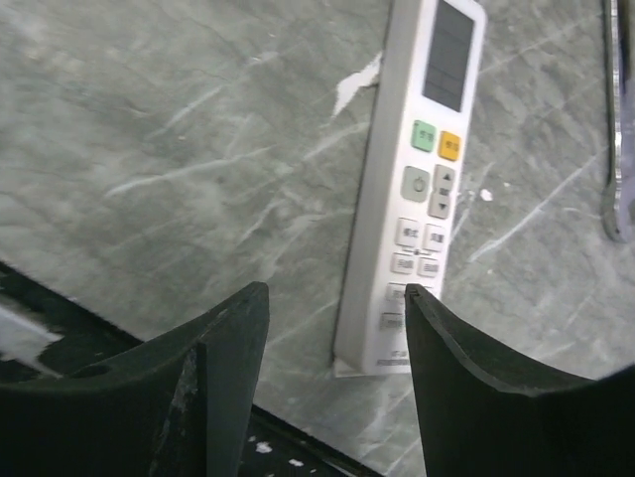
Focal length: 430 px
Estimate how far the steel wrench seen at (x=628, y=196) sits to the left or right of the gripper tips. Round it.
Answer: 18 cm to the right
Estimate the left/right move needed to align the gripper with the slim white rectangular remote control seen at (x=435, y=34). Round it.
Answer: 4 cm to the right
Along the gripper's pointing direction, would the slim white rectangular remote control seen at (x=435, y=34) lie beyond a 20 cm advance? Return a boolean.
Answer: false
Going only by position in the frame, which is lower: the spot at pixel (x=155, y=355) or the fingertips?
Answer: the spot at pixel (x=155, y=355)
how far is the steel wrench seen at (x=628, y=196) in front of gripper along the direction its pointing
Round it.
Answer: 11 cm
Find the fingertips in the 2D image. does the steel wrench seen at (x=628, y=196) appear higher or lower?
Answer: higher
